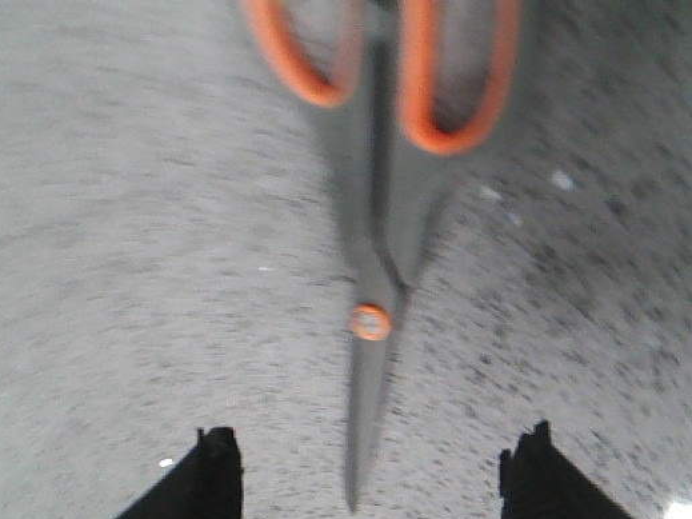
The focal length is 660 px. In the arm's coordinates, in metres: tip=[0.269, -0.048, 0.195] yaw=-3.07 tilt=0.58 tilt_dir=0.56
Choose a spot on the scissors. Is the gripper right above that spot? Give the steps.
Scissors: at (391, 156)
Spot straight below the gripper: (513, 287)
Gap right in the picture ≈ -0.039 m
Gap up in the picture ≈ 0.025 m
Picture right, in the arm's axes = (cos(yaw), sin(yaw)) = (cos(-3.07), sin(-3.07)) = (-0.997, -0.072)
Picture up, in the arm's axes = (-sin(yaw), cos(yaw)) = (0.072, -0.997)
Move = gap right * picture right + gap up * picture up = -0.039 * (-0.997, -0.072) + 0.025 * (0.072, -0.997) = (0.041, -0.022) m
New position = tip + move = (0.269, -0.048) + (0.041, -0.022) = (0.310, -0.070) m
Length of the move = sqrt(0.041^2 + (-0.022)^2) = 0.047 m
Lined up (within 0.02 m)? 0.047 >= 0.02, so no
